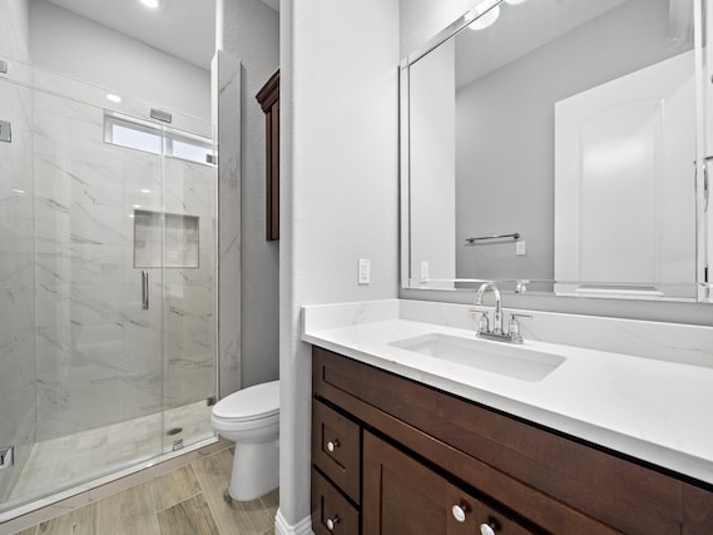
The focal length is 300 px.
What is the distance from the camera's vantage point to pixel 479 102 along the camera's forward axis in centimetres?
133

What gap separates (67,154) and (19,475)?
1880 millimetres

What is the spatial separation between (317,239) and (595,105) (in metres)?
1.09

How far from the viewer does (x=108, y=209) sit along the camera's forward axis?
7.24 ft

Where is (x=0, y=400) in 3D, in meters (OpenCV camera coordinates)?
(-1.74, 0.65, 1.53)

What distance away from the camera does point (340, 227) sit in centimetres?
133

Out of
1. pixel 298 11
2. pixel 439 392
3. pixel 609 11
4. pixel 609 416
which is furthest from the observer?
pixel 298 11

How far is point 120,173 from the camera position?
87.7 inches

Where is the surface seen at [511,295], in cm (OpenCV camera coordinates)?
(63, 11, 120)

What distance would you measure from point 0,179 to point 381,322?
207 cm

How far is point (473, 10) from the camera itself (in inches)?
51.3

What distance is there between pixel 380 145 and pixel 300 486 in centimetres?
154

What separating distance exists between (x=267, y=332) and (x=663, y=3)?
2.47m

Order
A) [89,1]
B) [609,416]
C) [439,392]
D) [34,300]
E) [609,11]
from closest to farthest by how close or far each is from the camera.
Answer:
[609,416], [439,392], [609,11], [34,300], [89,1]

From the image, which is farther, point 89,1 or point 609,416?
point 89,1

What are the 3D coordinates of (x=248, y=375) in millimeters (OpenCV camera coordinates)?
(-771, 777, 2209)

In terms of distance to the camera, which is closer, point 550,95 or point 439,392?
point 439,392

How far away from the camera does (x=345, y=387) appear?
103 centimetres

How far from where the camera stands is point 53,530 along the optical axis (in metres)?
1.33

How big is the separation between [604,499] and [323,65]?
156 centimetres

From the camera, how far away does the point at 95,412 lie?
2.15 meters

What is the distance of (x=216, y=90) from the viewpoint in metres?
2.17
